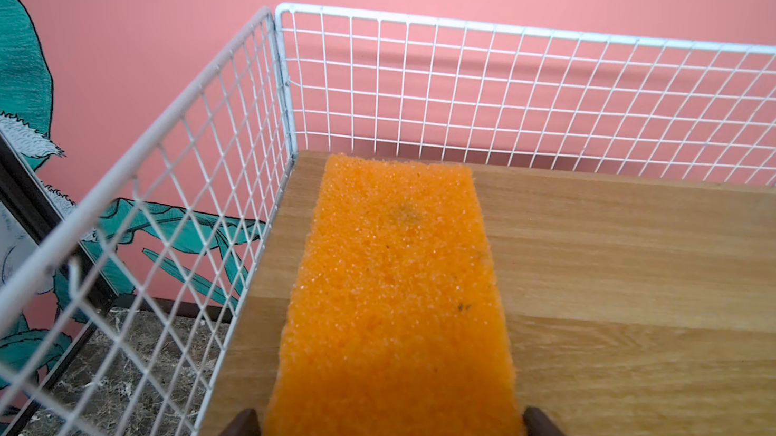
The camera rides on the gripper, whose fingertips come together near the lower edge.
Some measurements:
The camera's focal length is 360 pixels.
Q1. alignment move for the orange sponge at (394, 302)?
A1. Right 0.1 inches; up 0.7 inches

Q2. How far forward, along the gripper's axis, is the orange sponge at (394, 302) from the tips of the jaws?
A. 1.1 inches
B. 1.6 inches
A2. A. 1.1 inches

